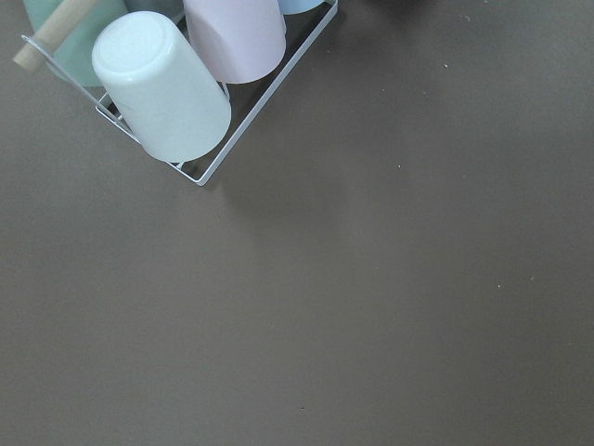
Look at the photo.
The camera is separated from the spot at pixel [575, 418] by 36 cm.
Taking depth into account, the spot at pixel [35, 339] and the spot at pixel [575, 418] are 48 cm apart.
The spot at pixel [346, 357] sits 38 cm from the camera.
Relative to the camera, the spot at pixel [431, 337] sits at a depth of 38 cm.
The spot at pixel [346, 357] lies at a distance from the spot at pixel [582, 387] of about 20 cm.
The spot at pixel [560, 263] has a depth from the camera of 38 cm.
